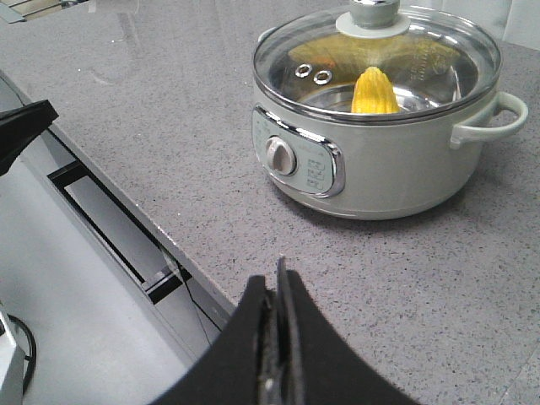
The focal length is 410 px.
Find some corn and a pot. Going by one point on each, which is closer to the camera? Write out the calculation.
Corn: at (374, 97), depth ≈ 44.0 cm
Pot: at (357, 164), depth ≈ 36.3 cm
Depths: 36.3 < 44.0
Answer: pot
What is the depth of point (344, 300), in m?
0.37
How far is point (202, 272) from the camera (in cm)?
41.1
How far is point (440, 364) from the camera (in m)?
0.33
